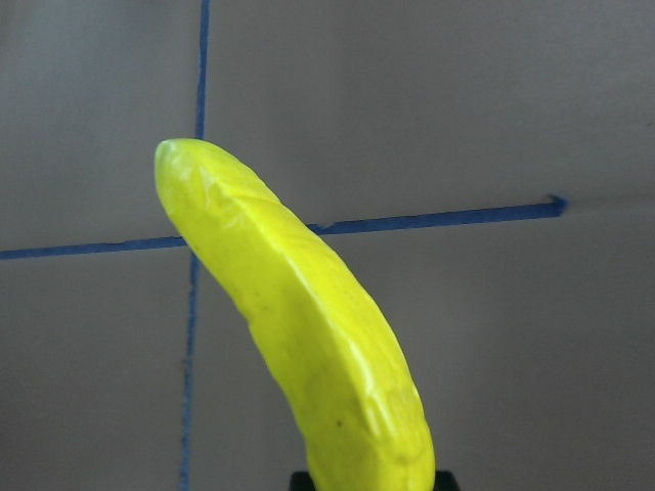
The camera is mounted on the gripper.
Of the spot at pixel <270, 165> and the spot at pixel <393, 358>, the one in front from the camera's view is the spot at pixel <393, 358>.
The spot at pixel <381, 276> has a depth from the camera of 36.4 centimetres.
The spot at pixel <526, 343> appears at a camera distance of 31.7 centimetres.
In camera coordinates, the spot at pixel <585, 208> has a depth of 31.6 centimetres.
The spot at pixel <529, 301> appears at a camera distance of 32.1 centimetres.
